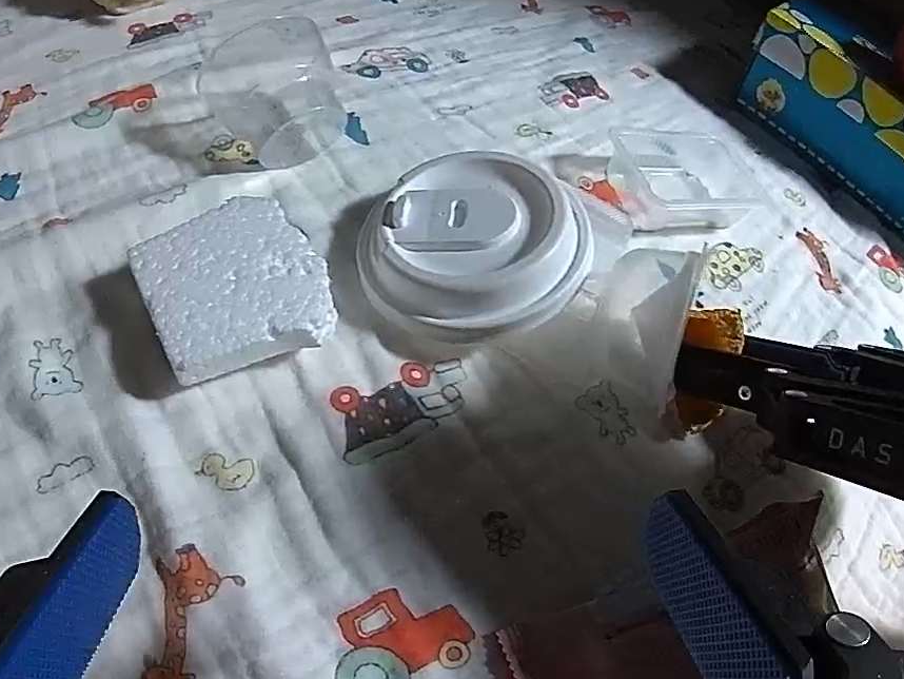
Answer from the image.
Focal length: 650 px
**Question:** With the gripper fingers opening to 10 centimeters, is the white foam block at pixel (232, 288) narrow enough to fit between them?
**Answer:** Yes

**Question:** Is the white foam block at pixel (232, 288) found to the left or right of the white cup lid in this wrist-cam image?
**Answer:** left

